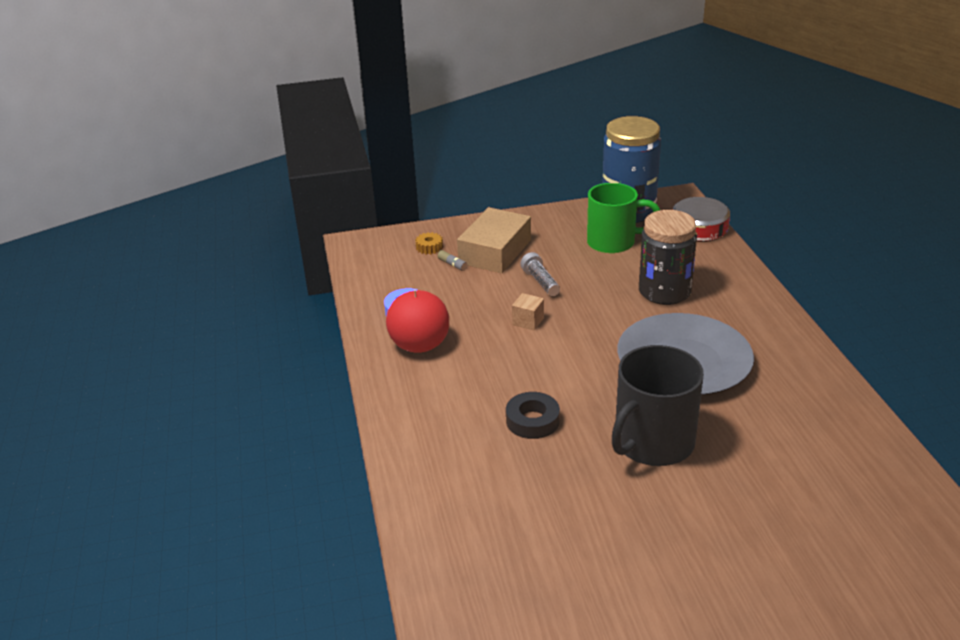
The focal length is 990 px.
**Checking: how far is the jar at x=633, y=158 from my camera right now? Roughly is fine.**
5 feet.

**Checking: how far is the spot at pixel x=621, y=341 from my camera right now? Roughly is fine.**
4 feet.

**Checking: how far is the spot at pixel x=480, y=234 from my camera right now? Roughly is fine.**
5 feet.

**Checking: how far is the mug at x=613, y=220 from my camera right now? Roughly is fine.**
5 feet.

